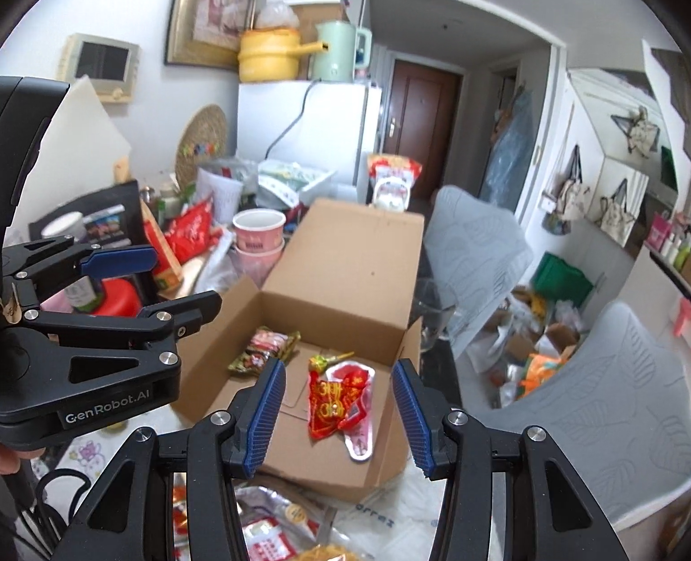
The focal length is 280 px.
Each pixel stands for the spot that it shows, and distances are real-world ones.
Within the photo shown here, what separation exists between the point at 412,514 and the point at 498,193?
6.696ft

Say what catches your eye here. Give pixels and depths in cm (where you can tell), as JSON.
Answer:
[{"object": "green-brown snack packet", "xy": [264, 350]}, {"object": "lollipop", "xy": [325, 360], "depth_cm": 40.4}, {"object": "red foil packet", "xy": [338, 401], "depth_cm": 33.2}, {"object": "open cardboard box", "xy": [358, 262], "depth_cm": 45.3}]

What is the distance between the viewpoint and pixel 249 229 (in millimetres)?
402

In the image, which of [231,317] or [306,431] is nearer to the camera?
[306,431]

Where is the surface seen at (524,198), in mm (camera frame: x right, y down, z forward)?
(1188, -552, 1505)

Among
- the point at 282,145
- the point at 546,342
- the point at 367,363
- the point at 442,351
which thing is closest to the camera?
the point at 367,363

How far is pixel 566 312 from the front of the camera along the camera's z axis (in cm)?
138.7

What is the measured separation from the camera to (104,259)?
0.388 ft

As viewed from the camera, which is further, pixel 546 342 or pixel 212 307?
pixel 546 342

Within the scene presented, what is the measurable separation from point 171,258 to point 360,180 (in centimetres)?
73.0

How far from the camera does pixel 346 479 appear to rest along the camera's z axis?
0.271 m

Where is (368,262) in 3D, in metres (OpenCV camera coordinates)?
(0.038, -0.030, 0.454)

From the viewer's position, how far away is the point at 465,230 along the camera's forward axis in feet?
2.261

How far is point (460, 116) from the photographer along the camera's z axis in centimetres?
286.8

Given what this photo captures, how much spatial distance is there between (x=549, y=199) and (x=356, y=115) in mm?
1430

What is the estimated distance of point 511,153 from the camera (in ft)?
5.128

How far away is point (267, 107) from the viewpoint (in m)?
0.804

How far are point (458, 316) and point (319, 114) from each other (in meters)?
0.778
